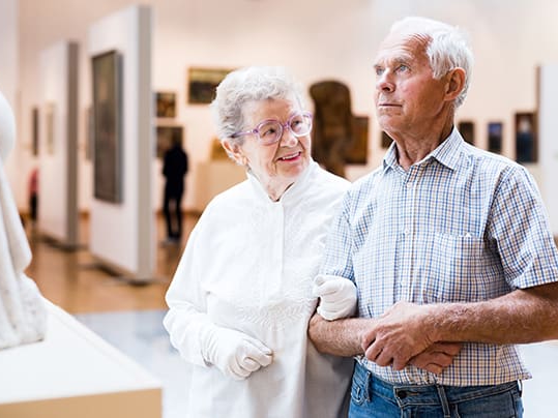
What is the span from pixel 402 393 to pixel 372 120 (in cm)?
2178

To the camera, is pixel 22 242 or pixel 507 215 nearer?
pixel 22 242

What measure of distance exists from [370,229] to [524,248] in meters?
0.52

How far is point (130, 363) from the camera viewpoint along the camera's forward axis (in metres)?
2.04

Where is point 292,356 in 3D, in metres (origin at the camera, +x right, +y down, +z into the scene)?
(0.04, 0.48, 2.98)

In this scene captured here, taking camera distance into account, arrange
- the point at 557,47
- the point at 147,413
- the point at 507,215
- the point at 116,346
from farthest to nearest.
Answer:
the point at 557,47 > the point at 116,346 > the point at 507,215 > the point at 147,413

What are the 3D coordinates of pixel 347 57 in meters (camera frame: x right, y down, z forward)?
(1.81, -4.02, 24.11)

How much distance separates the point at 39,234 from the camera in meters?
20.2

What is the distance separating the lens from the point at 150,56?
42.3 ft

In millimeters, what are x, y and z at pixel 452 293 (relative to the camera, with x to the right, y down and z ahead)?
(500, 242, 2614)

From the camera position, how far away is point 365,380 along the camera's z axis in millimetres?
2810

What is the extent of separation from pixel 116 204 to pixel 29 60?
11.3m

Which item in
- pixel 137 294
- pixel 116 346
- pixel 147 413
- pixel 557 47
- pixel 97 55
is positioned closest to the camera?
pixel 147 413

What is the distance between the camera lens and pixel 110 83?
548 inches

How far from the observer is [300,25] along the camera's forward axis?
24.6m

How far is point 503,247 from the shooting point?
2.57 meters

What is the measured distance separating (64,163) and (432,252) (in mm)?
16076

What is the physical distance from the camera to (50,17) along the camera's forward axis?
78.4 ft

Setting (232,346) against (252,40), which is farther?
(252,40)

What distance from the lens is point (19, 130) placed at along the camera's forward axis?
24.0m

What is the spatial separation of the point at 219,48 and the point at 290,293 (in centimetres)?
2271

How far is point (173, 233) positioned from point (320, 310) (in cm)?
1599
